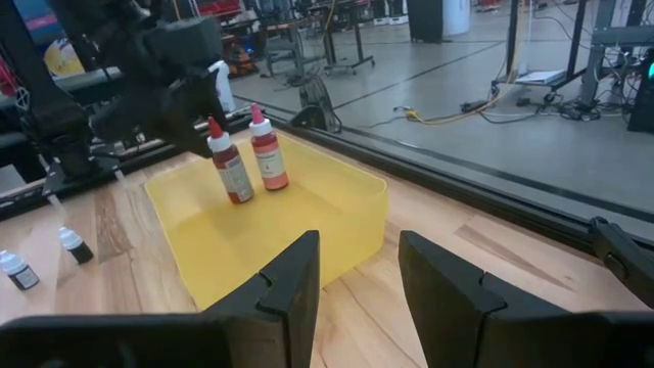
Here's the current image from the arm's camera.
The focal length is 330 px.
Query: distance left right from fingers to the red food coloring bottle @ (228, 163)?
[a] left: 14 cm
[b] right: 14 cm
Result: [a]
Query: is the yellow tray @ (228, 236) on the gripper's right side
[a] Yes
[b] No
Result: [b]
Query: Estimate how much forward motion is left before the fingertips draw level with the yellow tray @ (228, 236).
[a] 42 cm
[b] 15 cm
[c] 25 cm
[d] 70 cm
Result: [c]
Query: How far is the red food coloring bottle @ (228, 163) in front of your fingers, counting only the direction they point?
[a] 31 cm
[b] 16 cm
Result: [a]
